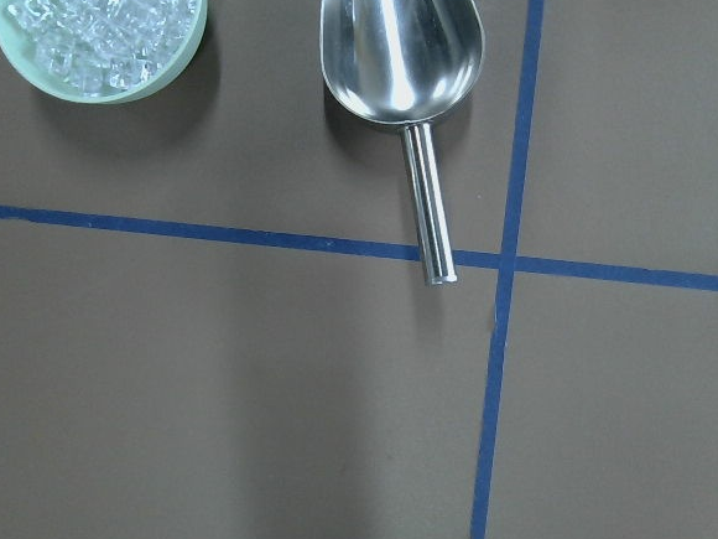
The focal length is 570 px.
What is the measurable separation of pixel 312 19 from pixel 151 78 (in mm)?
117

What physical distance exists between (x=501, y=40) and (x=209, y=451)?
339 mm

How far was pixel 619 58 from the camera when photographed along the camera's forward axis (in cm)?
36.7

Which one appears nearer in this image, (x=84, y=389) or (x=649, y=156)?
(x=649, y=156)

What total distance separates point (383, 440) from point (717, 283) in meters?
0.24

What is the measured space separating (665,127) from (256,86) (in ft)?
0.88

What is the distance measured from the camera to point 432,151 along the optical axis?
0.33 meters

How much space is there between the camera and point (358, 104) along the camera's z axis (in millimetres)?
346

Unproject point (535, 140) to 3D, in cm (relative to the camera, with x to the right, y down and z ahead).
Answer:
(11.4, -8.4, 37.3)

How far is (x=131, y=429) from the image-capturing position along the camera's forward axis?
400mm

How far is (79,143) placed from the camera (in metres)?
0.40

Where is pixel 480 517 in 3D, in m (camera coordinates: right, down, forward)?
(0.081, 0.164, 0.385)

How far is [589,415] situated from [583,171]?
6.23 inches

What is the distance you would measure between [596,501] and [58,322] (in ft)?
1.26

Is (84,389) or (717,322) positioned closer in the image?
(717,322)

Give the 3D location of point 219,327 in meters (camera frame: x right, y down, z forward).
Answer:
(-0.096, 0.040, 0.393)

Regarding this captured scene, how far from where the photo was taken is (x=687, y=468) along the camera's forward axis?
37.4 cm

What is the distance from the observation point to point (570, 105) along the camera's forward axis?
0.37 m

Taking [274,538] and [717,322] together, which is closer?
[717,322]

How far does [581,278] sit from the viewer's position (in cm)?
37.4

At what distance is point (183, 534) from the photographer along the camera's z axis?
40.0 cm
